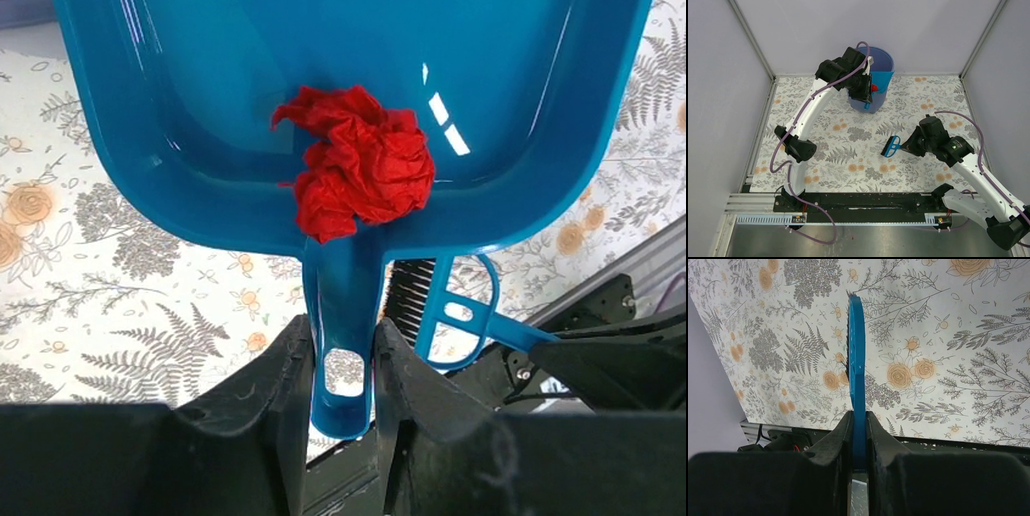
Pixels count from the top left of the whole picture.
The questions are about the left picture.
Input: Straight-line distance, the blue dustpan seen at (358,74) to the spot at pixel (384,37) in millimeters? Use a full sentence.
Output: In the real scene, the blue dustpan seen at (358,74) and the spot at pixel (384,37) are separated by 10 mm, point to point.
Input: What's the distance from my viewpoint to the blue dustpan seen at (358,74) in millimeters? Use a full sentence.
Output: The blue dustpan seen at (358,74) is at a depth of 116 mm.
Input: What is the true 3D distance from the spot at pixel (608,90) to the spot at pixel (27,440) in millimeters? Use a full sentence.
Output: The distance separating the spot at pixel (608,90) and the spot at pixel (27,440) is roughly 109 mm.
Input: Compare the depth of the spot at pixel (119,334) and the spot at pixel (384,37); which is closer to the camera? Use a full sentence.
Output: Depth-wise, of the spot at pixel (119,334) and the spot at pixel (384,37), the nearer is the spot at pixel (384,37).
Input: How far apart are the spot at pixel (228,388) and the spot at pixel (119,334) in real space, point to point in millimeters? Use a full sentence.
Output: The spot at pixel (228,388) and the spot at pixel (119,334) are 356 mm apart.
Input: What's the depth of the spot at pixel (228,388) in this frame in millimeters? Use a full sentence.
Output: The z-distance from the camera to the spot at pixel (228,388) is 85 mm.
